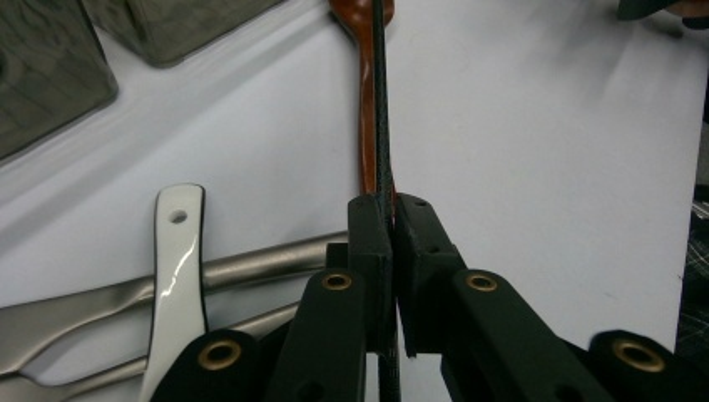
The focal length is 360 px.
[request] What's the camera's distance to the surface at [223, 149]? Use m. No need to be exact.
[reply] 0.16 m.
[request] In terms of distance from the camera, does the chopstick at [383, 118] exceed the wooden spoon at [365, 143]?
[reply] No.
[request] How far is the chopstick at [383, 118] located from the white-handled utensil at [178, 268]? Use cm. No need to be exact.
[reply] I'd say 9 cm.
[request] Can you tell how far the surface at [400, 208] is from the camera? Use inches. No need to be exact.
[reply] The camera is 4 in from the surface at [400, 208].
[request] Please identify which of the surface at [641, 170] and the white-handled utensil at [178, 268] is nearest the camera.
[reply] The closer one is the white-handled utensil at [178, 268].
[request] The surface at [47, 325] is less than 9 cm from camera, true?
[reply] No.
